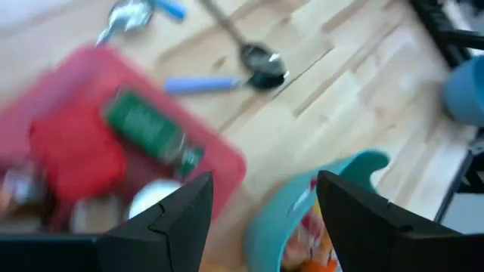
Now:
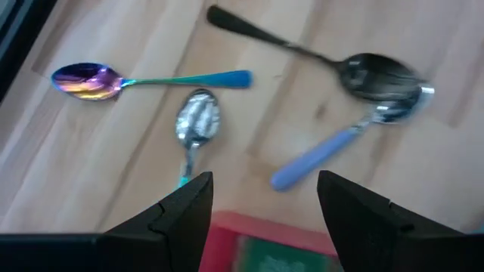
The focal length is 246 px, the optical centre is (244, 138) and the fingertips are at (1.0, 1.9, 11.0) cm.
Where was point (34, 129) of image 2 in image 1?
out of view
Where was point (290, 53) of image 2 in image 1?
[216, 21]
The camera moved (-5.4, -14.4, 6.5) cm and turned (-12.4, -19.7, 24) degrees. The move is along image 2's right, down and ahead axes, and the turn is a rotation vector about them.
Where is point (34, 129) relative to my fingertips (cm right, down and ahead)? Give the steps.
Match in image 1: out of view, so can't triangulate
Depth by eye ≈ 23.3 cm
Right of the camera ≈ -20.2 cm
Down from the camera ≈ -0.9 cm
Offset = (right, down, depth) - fingertips = (-20.2, -0.9, 23.3) - (1.0, 1.9, 11.0) = (-21.2, -2.8, 12.3) cm
Would the fingertips close on that exact spot? no
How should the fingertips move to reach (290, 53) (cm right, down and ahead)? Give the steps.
Match in image 1: (216, 21)
Lens distortion: small
With the camera's turn undone = (216, 21) rotated by (12.4, 19.7, -24) degrees = (238, -42)
Disparity in y = -42 - 53 = -95 px
Pixels from centre = -42 - 138 = -180 px
Depth = (focal length * move down - pixels from centre * move ahead) / disparity = (246 * (-14.4) - (-180) * 6.5) / (-95) = (-3542.4 - (-1170)) / (-95) = -2372.4 / (-95) = 25.0 cm
Right of the camera ≈ 4.8 cm
Down from the camera ≈ -8.7 cm
Offset = (right, down, depth) - fingertips = (4.8, -8.7, 25.0) - (1.0, 1.9, 11.0) = (3.8, -10.6, 14.0) cm
Would the fingertips close on that exact spot? no
